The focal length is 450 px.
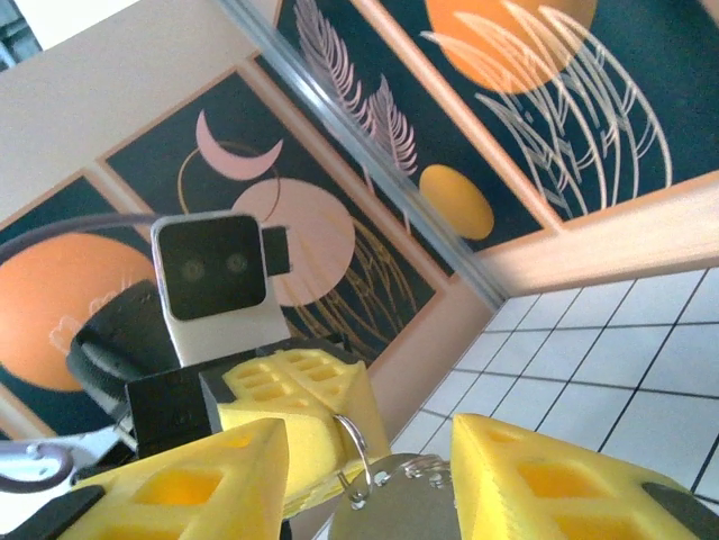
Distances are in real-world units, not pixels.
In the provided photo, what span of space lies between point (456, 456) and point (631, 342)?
1.852 feet

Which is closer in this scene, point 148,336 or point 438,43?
point 148,336

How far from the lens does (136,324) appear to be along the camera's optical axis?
24.3 centimetres

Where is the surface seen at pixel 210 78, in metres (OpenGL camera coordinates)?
(-0.289, 0.381, -0.857)

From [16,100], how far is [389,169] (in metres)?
0.669

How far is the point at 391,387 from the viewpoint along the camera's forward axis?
87.7 cm

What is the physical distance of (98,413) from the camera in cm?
72.2

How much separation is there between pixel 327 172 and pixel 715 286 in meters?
0.661

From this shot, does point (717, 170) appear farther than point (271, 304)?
Yes

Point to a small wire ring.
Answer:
(352, 456)

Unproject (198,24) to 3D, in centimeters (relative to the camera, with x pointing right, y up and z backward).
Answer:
(-31.5, 48.9, -86.0)

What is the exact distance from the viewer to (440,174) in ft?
2.762

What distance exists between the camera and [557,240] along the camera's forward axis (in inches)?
29.26

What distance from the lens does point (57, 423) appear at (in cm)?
70.2

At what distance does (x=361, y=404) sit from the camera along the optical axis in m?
0.134

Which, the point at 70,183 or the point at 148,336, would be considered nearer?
the point at 148,336

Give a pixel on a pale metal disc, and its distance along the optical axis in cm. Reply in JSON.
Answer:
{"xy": [393, 501], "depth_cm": 11.3}

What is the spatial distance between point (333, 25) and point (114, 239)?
1.736ft

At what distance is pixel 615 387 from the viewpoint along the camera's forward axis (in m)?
0.511
